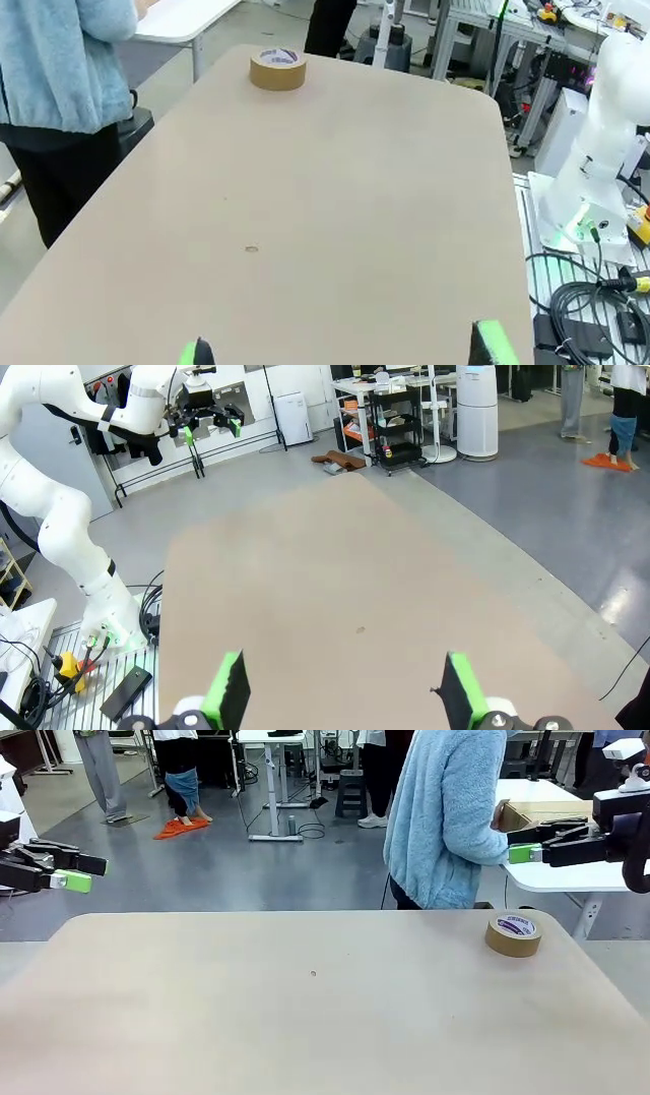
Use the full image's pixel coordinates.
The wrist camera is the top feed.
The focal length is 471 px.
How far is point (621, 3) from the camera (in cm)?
179.8
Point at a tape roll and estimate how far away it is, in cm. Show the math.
Position in the image: (279, 68)
Opposite edges: (249, 67), (305, 72)
Size in pixels = √((305 − 249)² + (72 − 67)²) = 56 px
True size ≈ 10.6 cm
Distance from the camera = focal length × true size / size in pixels = 471 × 10.6 / 56 = 89.2 cm
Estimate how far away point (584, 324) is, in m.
0.68
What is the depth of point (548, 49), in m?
2.08
